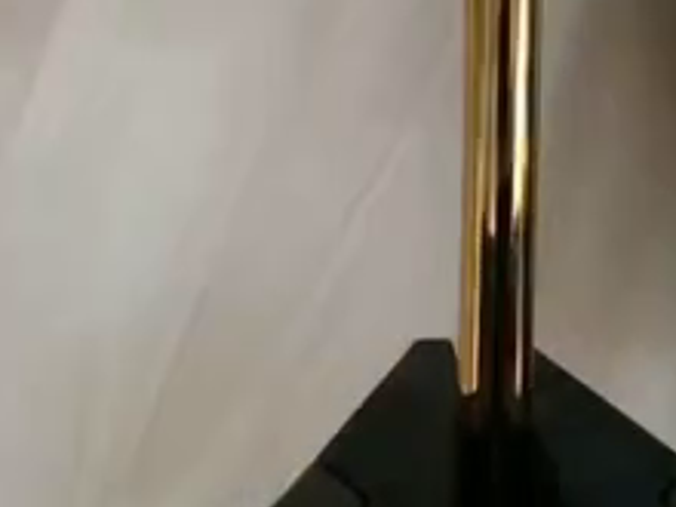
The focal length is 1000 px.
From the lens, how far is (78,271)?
19.0 cm

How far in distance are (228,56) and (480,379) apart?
0.116 meters

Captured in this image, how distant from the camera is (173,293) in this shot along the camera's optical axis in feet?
0.626

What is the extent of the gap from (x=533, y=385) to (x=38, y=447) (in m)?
0.124

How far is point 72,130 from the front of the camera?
0.190m

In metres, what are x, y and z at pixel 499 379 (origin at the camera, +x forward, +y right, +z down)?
(0.094, 0.015, 0.012)

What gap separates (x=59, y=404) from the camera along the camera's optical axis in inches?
7.44

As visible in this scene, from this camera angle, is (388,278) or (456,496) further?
(388,278)

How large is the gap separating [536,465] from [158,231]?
12.4 cm

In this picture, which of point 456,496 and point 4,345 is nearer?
point 456,496

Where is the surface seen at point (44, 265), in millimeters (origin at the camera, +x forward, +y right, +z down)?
(189, -55, 2)

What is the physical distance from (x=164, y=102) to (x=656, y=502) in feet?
0.468

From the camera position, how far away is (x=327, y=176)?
0.635ft

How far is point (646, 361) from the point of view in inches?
7.77

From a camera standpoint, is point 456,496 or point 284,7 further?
point 284,7

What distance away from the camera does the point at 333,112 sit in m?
0.194

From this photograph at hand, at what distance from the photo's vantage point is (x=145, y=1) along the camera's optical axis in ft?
0.631
